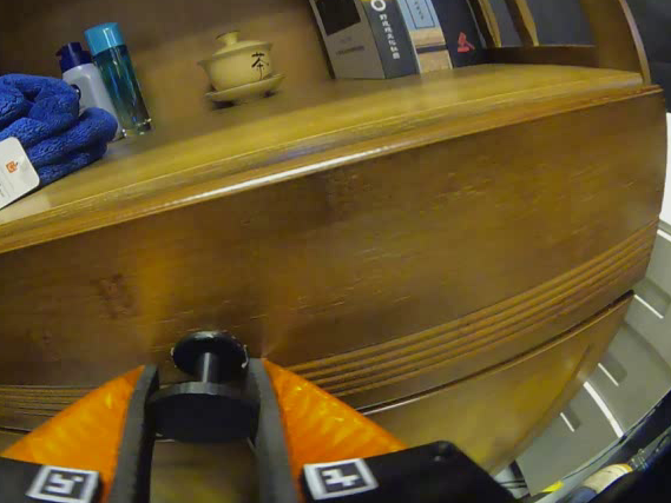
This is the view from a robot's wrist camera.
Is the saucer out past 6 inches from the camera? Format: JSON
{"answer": true}

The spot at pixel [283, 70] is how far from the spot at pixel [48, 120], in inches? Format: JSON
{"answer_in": 13.1}

